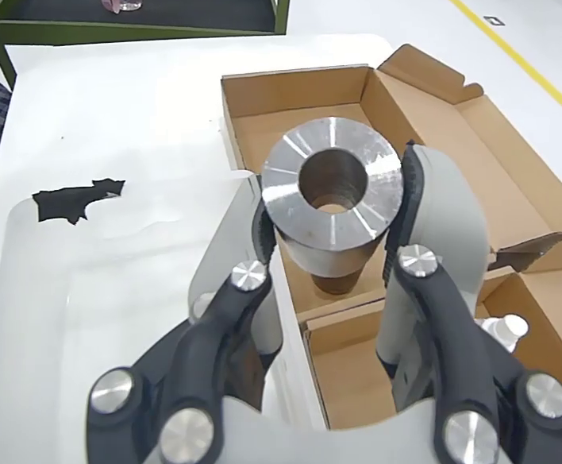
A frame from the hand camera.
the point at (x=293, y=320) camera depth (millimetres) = 284
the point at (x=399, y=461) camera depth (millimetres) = 59
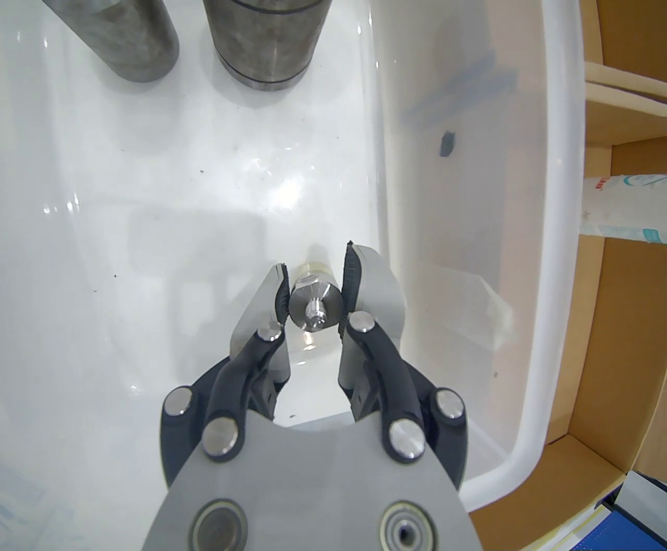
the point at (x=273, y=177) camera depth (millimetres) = 142
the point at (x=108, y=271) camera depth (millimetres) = 131
